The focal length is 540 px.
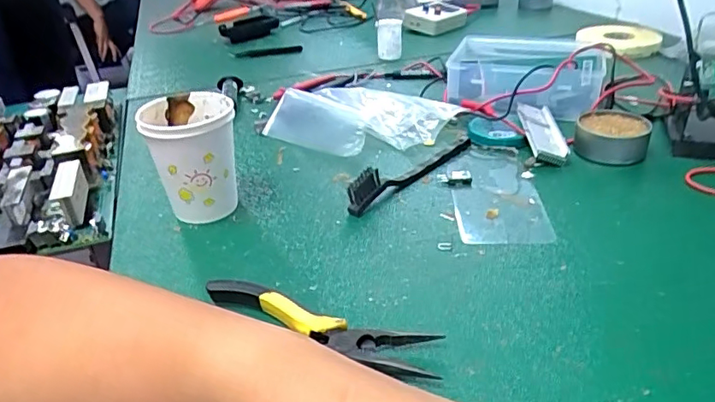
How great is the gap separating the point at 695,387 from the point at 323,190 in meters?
0.307

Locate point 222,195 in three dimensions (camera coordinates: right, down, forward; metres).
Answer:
(-0.109, -0.004, 0.439)

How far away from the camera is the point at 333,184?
0.489m

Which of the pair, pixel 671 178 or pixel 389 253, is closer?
pixel 389 253

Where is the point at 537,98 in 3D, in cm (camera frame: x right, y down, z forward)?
(19.7, -11.2, 59.6)

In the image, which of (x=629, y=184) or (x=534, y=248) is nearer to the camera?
(x=534, y=248)

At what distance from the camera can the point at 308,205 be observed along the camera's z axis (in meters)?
0.470

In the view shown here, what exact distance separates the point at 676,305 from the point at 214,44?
83.0 centimetres

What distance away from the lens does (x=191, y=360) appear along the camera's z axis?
0.221 metres

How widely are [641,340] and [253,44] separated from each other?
0.784m

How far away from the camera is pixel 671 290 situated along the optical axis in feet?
1.148

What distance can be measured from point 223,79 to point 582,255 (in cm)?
50.1

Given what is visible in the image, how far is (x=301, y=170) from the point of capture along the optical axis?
0.521m

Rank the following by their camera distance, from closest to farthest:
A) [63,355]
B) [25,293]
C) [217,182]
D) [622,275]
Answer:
[63,355] → [25,293] → [622,275] → [217,182]

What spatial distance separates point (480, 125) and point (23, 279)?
426 millimetres

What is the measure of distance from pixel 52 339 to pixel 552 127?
462 millimetres

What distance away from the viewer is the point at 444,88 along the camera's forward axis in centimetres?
67.4

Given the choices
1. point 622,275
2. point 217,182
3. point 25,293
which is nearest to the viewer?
point 25,293

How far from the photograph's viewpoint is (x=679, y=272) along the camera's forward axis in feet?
1.189

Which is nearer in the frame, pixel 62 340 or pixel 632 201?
pixel 62 340

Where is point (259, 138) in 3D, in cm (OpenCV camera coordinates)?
(-10.6, -6.7, 59.1)

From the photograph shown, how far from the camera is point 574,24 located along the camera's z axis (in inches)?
40.13

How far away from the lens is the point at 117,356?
23.7cm
